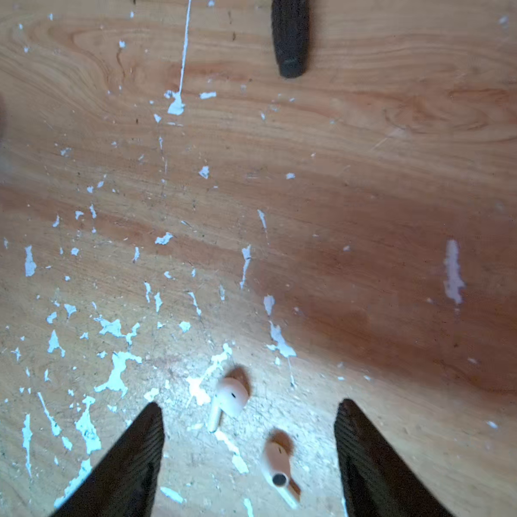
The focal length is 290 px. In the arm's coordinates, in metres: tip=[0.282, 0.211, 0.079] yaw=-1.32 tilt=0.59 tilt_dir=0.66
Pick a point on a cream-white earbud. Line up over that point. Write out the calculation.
Cream-white earbud: at (230, 397)
Spot straight below the gripper: (278, 358)
Error right in the picture ≈ -0.024 m
Error up in the picture ≈ -0.017 m
Picture right, in the arm's axes = (cos(yaw), sin(yaw)) = (cos(-1.32), sin(-1.32)) = (0.248, -0.969)
Picture up, in the arm's axes = (-sin(yaw), cos(yaw)) = (0.969, 0.248)
Move = error right × picture right + error up × picture up = -0.024 × (0.248, -0.969) + (-0.017) × (0.969, 0.248) = (-0.022, 0.019) m
Target = tip + move = (0.282, 0.211) + (-0.022, 0.019) = (0.260, 0.230) m
Length of the move = √((-0.022)² + 0.019²) = 0.029 m
Already lined up (within 0.02 m)? 0.029 ≥ 0.02, so no
